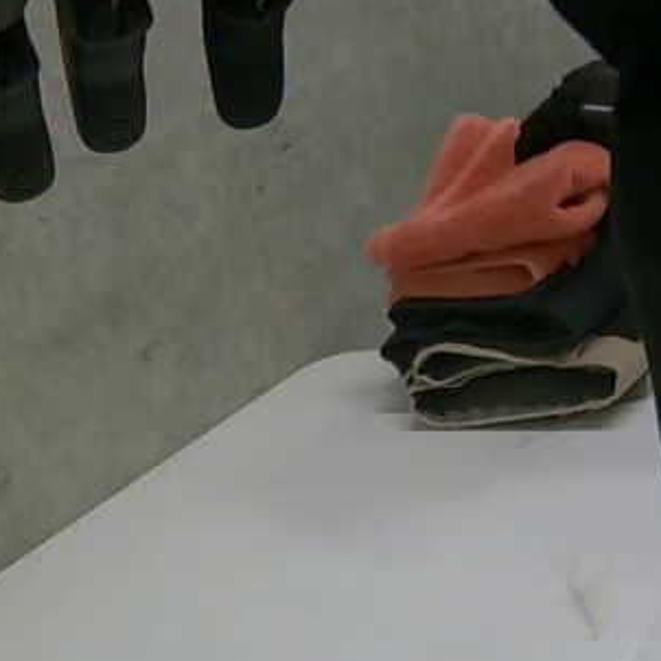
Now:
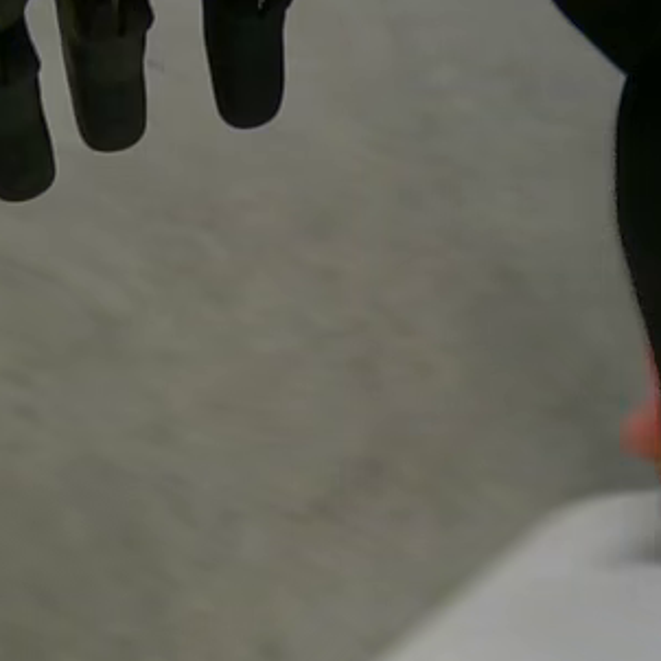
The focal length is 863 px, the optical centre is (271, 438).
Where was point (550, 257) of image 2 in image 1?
[322, 112]
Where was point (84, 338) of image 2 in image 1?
out of view
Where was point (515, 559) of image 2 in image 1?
[256, 406]
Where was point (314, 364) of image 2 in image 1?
[60, 190]
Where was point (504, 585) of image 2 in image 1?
[240, 428]
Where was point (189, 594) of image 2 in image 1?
out of view
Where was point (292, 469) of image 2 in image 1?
[30, 298]
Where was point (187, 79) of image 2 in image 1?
out of view
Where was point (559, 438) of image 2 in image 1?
[313, 295]
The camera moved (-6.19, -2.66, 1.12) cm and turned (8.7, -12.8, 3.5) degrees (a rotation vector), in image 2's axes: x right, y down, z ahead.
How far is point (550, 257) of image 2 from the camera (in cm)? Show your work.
Same point in image 1: (322, 112)
Lens distortion: small
With the camera's turn undone = (322, 112) rotated by (-8.7, 12.8, -3.5) degrees = (498, 238)
Parallax in x = 498 - 550 = -52 px
Pixels from centre = 498 - 271 = 227 px
Depth = (focal length * move right - pixels from centre * move ahead) / parallax = (863 * (-6.19) - 227 * 1.12) / (-52) = (-5341.97 - 254.24) / (-52) = -5596.21 / (-52) = 107.6 cm
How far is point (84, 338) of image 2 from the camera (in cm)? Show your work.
Same point in image 1: out of view, so can't triangulate
Depth by eye ≈ 71.3 cm
